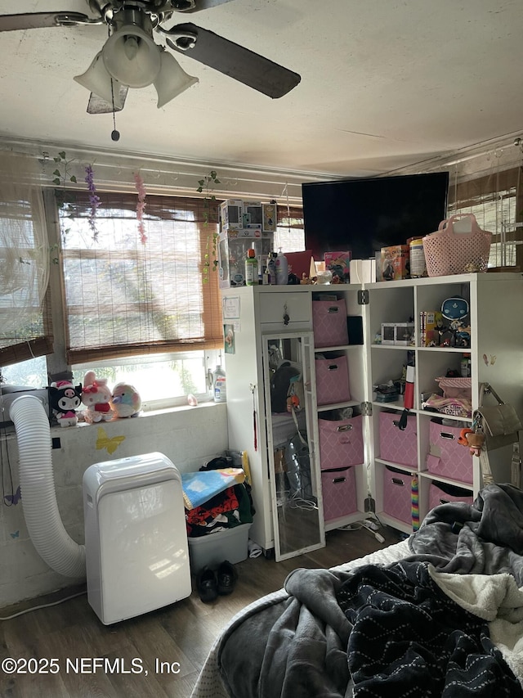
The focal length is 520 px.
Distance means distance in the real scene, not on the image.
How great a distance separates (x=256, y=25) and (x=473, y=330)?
1.74 metres

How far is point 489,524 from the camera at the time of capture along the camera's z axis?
2.02 metres

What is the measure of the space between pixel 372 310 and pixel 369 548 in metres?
1.47

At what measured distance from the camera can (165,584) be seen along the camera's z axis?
8.60 feet

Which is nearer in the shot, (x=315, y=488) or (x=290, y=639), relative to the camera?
(x=290, y=639)

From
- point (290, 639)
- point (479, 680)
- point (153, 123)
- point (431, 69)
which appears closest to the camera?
point (479, 680)

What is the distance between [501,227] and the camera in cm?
321

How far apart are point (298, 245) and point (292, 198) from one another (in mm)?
346

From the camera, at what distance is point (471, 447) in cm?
267

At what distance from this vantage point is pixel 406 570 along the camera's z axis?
1.71 metres

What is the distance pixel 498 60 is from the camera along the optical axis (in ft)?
6.98

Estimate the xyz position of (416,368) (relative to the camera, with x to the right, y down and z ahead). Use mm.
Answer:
(907, 115, 3074)

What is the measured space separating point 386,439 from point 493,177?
1.76 m

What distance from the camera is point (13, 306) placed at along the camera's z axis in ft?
8.93

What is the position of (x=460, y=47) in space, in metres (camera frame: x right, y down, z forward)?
(0.76, -1.15, 2.01)

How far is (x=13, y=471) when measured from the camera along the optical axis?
274cm

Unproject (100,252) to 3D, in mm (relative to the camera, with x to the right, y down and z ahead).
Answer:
(-948, -569, 3096)

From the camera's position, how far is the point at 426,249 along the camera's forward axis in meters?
2.92

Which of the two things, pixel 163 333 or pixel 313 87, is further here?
pixel 163 333

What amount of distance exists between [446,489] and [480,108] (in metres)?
2.07

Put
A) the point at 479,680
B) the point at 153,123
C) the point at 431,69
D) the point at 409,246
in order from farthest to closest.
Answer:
the point at 409,246 > the point at 153,123 > the point at 431,69 > the point at 479,680

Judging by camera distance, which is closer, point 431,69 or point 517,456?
point 431,69

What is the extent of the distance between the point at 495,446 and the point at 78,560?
7.37ft
